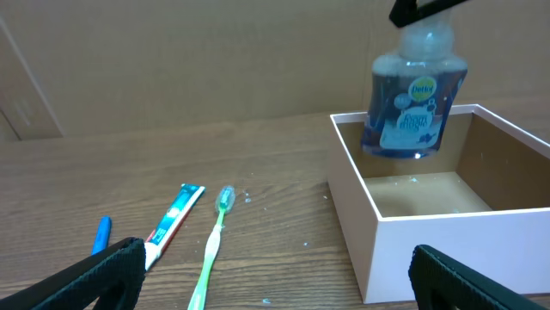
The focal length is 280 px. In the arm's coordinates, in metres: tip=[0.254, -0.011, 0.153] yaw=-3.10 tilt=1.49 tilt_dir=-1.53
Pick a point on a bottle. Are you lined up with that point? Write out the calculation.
Bottle: pixel (418, 73)
Spot straight below the gripper: below the image
Offset right in the image: about 0.123 m
Offset up in the image: about 0.176 m
Image right, in the arm's axes = (cos(yaw), sin(yaw)) = (cos(-3.10), sin(-3.10)) = (-0.999, -0.042)
Image up, in the arm's axes = (-sin(yaw), cos(yaw)) = (0.042, -0.999)
Move = offset right * image right + offset up * image up = 0.123 * (-0.999, -0.042) + 0.176 * (0.042, -0.999) = (-0.115, -0.181) m
Goal = tip + move = (0.254, -0.011) + (-0.115, -0.181) = (0.139, -0.192) m
Length of the move = sqrt((-0.115)^2 + (-0.181)^2) = 0.214 m
Lined up (within 0.02 m)? 0.214 >= 0.02, so no
